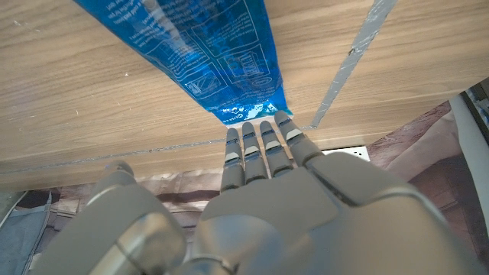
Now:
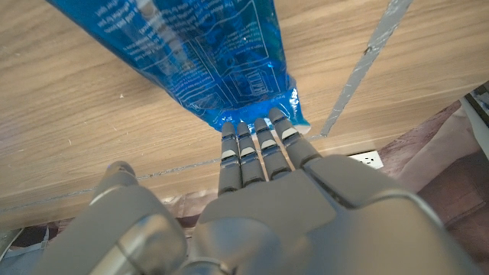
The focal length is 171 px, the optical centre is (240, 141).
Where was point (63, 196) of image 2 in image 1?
[67, 163]
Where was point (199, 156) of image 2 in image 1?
[196, 136]
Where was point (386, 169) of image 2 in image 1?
[373, 164]
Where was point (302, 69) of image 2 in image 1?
[291, 63]
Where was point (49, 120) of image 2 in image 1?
[60, 90]
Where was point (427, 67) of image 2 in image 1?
[408, 71]
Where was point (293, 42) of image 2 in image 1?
[282, 39]
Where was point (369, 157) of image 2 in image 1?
[357, 152]
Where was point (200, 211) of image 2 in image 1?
[195, 189]
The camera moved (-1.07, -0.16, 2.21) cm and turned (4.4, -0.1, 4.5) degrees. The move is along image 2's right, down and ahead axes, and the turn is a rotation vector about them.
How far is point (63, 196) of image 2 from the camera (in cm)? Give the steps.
In image 1: (67, 163)
Lens distortion: small
With the camera's turn undone = (67, 163) rotated by (-4.4, 0.1, -4.5) degrees = (68, 190)
Disparity in y = 190 - 196 = -6 px, too small to triangulate
Depth ≈ 42.2 cm
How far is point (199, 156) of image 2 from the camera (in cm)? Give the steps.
In image 1: (196, 136)
Lens distortion: small
With the camera's turn undone = (196, 136) rotated by (-4.4, 0.1, -4.5) degrees = (197, 153)
Disparity in y = 153 - 156 = -3 px, too small to triangulate
Depth ≈ 32.7 cm
